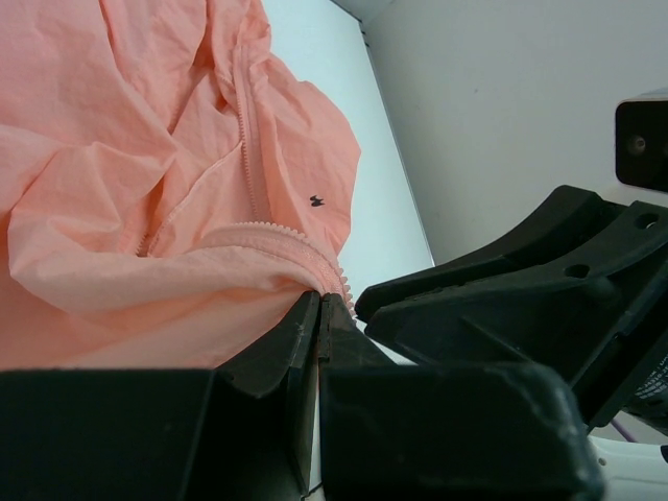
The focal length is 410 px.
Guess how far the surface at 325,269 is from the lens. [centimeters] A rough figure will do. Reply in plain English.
The estimated depth of the surface at 325,269 from the camera is 15 centimeters.
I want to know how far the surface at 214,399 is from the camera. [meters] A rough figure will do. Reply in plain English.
In this image, the depth of the surface at 214,399 is roughly 0.04 meters.
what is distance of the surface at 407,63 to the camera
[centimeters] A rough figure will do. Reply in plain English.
The surface at 407,63 lies at roughly 82 centimeters from the camera.
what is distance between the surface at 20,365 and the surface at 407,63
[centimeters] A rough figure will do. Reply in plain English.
The direct distance between the surface at 20,365 and the surface at 407,63 works out to 82 centimeters.
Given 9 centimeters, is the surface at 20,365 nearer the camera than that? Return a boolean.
False
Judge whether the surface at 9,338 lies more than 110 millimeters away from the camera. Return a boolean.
True
